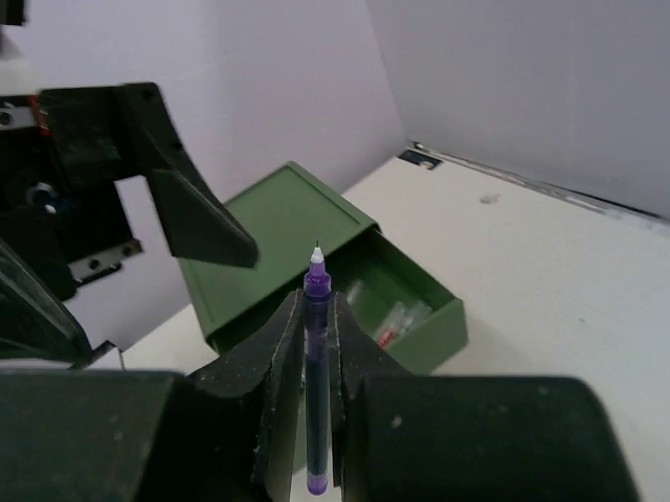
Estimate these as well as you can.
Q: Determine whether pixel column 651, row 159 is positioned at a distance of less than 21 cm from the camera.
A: No.
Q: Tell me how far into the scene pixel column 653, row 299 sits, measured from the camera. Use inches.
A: 18.1 in, roughly.
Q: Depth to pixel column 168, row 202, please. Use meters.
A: Looks like 0.229 m.
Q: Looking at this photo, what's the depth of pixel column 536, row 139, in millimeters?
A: I'd say 642 mm.
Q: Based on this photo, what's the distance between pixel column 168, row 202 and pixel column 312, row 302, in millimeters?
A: About 132 mm apart.
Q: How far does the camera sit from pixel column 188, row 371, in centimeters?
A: It's about 64.7 cm away.
